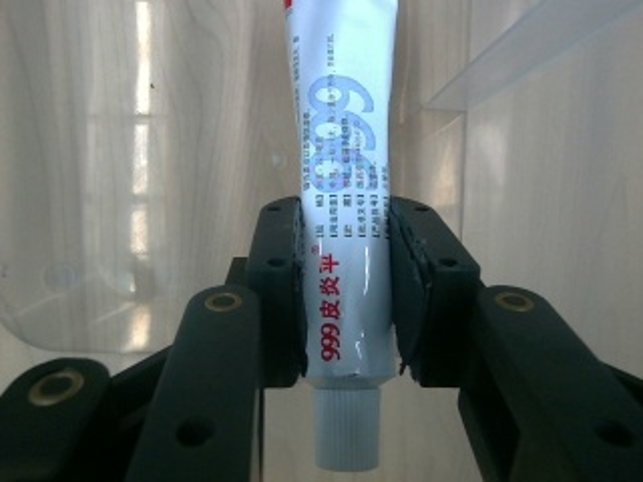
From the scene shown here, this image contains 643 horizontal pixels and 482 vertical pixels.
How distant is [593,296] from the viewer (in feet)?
0.55

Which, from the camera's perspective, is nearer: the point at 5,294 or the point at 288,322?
the point at 288,322

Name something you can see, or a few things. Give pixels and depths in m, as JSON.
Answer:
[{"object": "white tube", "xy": [344, 250], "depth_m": 0.097}]

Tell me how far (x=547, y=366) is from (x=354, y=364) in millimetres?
43

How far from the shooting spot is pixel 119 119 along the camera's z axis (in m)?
0.15

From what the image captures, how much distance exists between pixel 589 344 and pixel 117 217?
0.19m

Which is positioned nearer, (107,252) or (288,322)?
(288,322)

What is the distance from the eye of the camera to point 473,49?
0.523 ft

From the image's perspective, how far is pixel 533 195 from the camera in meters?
0.17

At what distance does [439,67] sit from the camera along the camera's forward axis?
159 mm

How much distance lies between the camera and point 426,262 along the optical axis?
3.22 inches

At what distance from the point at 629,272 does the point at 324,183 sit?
0.456ft

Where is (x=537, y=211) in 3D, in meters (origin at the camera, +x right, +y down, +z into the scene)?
(0.081, -0.011, 0.165)

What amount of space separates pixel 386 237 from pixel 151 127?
0.10m

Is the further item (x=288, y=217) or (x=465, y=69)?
(x=465, y=69)

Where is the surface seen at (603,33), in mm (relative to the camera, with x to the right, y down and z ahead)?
(104, -76, 161)

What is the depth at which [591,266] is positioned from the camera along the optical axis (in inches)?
6.60

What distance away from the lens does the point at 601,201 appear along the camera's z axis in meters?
0.17
